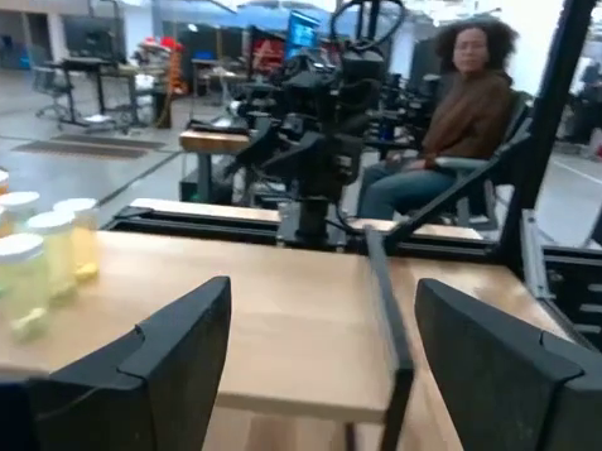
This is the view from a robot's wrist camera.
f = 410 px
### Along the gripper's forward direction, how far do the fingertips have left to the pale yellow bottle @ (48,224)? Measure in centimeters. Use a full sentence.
The gripper's remaining advance to be level with the pale yellow bottle @ (48,224) is 16.1 centimeters.

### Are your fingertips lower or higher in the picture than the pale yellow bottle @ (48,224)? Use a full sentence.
The fingertips are lower in the picture.

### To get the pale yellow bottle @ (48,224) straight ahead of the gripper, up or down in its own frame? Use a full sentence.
In the gripper's frame, the vertical direction toward the pale yellow bottle @ (48,224) is down.

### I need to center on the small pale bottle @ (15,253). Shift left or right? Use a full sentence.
In this image, the small pale bottle @ (15,253) sits on the gripper's left.

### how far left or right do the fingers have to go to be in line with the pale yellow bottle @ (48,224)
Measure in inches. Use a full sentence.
The left/right displacement of the pale yellow bottle @ (48,224) relative to the tool tip is 7.0 inches left.

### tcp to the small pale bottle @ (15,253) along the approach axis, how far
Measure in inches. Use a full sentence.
Depth-wise, along the approach, the small pale bottle @ (15,253) lies in front of the fingers by 4.8 inches.

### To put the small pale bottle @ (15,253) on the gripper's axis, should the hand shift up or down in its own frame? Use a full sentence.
To aim directly at the small pale bottle @ (15,253), the end effector must shift, in its own frame, down.

